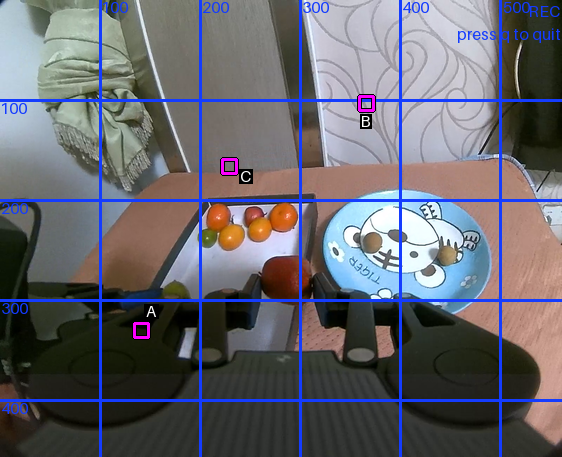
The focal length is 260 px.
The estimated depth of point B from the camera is 19.9 inches.
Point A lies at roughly 2.4 inches from the camera.
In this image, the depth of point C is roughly 23.7 inches.
